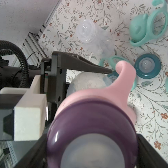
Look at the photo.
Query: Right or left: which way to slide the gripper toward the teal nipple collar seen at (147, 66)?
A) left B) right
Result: B)
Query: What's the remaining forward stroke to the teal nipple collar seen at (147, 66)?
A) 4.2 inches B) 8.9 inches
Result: B)
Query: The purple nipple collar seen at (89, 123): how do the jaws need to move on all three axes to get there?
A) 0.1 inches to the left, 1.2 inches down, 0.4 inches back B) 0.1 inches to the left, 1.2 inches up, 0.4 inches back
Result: B)
